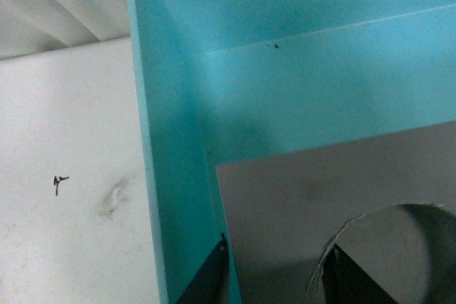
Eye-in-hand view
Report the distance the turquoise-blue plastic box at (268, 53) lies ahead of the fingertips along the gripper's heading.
19.1cm
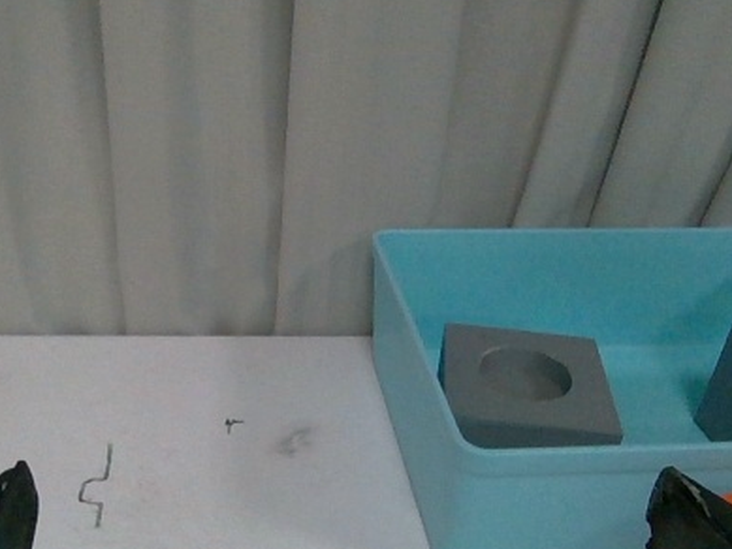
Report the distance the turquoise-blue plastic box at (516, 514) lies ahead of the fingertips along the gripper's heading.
18.8cm
